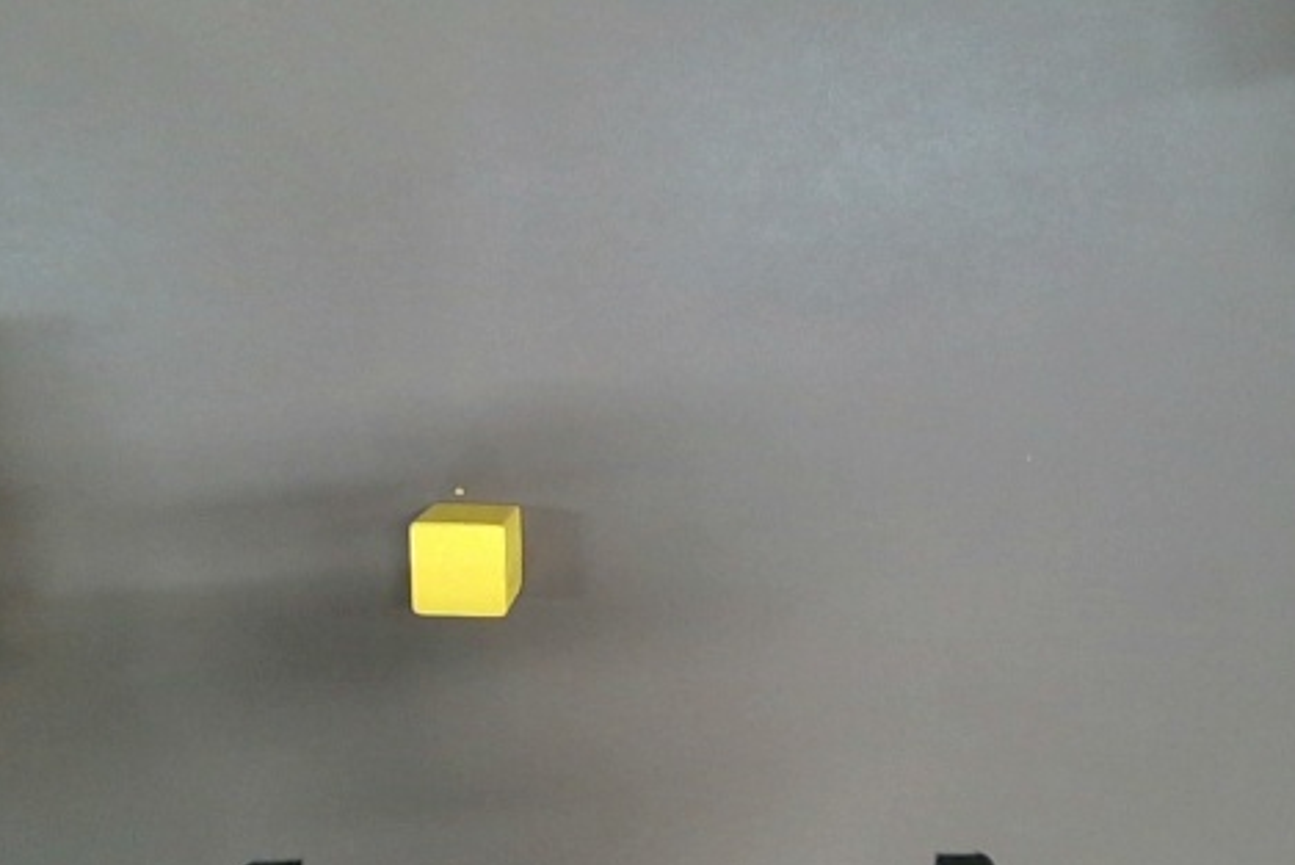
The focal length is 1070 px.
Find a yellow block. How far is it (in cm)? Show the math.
Pixel: (468, 545)
Opposite edges: (412, 559), (520, 559)
Span in the image = 520 − 412 = 108 px
Real span ≈ 5.4 cm
Depth = focal length × real span / span in the image = 1070 × 5.4 / 108 = 53.5 cm
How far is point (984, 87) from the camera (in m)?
0.538
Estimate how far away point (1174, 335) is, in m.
0.560
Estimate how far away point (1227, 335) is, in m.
0.559
